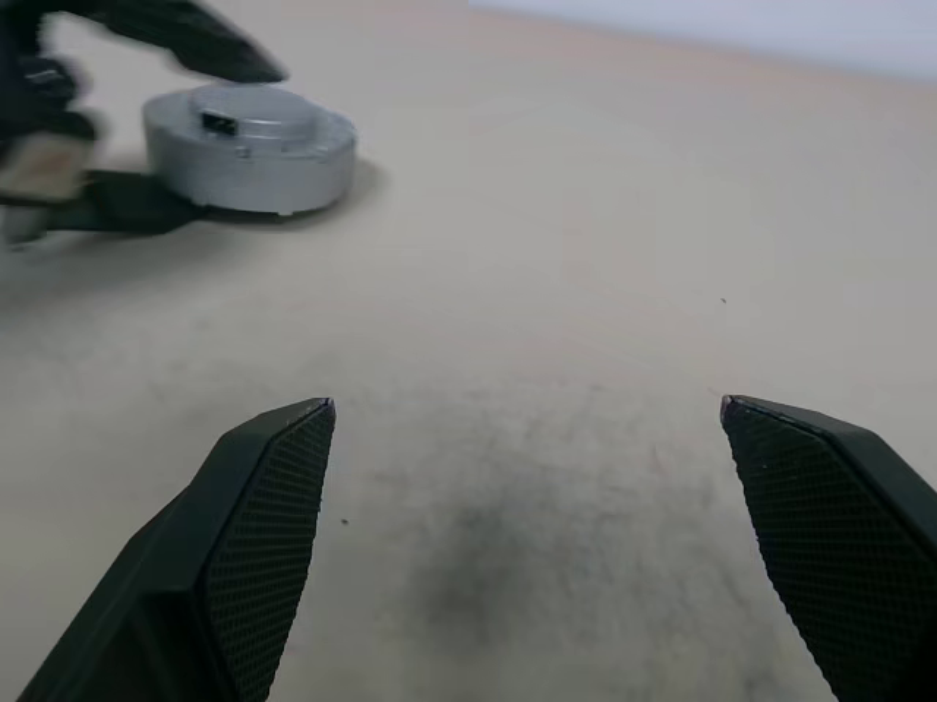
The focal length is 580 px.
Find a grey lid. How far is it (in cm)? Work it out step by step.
Pixel: (268, 113)
Opposite edges: (190, 108), (316, 115)
Size in pixels = √((316 − 190)² + (115 − 108)²) = 126 px
Physical size ≈ 4.7 cm
Depth = focal length × physical size / size in pixels = 580 × 4.7 / 126 = 21.6 cm
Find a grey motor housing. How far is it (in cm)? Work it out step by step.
Pixel: (232, 146)
Opposite edges: (147, 139), (355, 157)
Size in pixels = √((355 − 147)² + (157 − 139)²) = 209 px
Physical size ≈ 8.0 cm
Depth = focal length × physical size / size in pixels = 580 × 8.0 / 209 = 22.2 cm
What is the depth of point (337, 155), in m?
0.23
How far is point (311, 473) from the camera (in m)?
0.09
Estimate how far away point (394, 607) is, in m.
0.13
